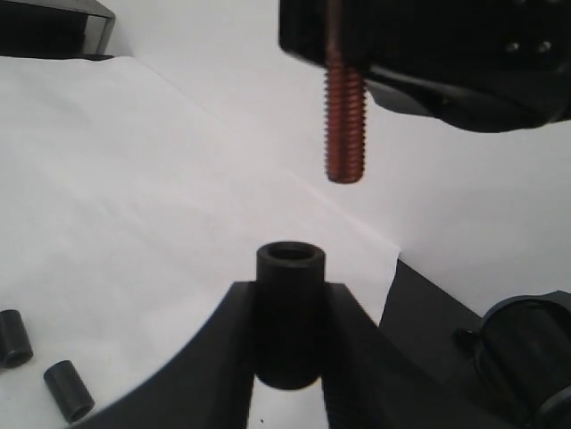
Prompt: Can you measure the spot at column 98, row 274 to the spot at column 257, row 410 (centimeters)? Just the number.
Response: 16.7

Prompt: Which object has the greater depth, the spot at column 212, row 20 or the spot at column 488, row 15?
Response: spot at column 212, row 20

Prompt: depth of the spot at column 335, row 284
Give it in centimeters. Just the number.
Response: 11.4

